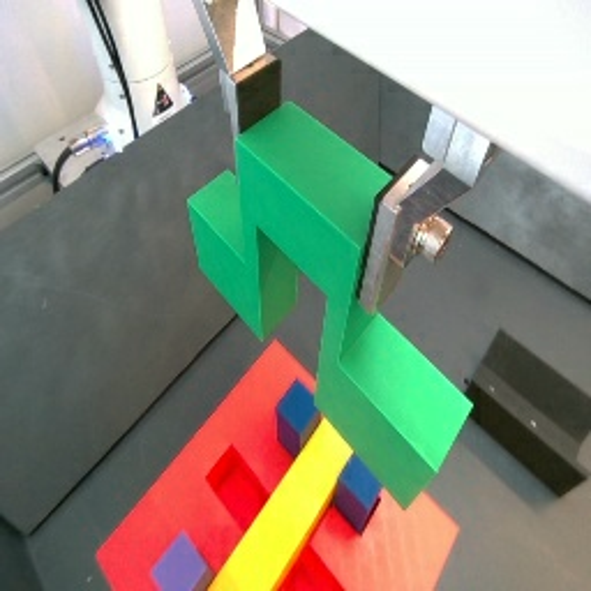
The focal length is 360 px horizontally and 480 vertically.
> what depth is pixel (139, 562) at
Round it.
roughly 0.31 m
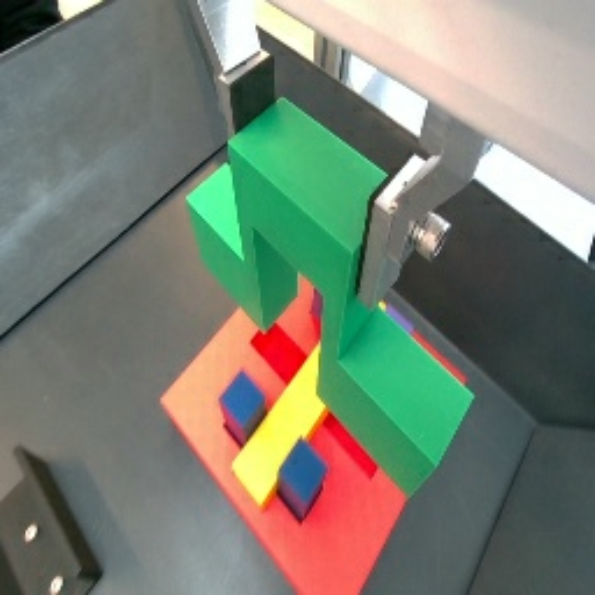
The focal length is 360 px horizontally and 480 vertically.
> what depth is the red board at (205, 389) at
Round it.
roughly 0.38 m
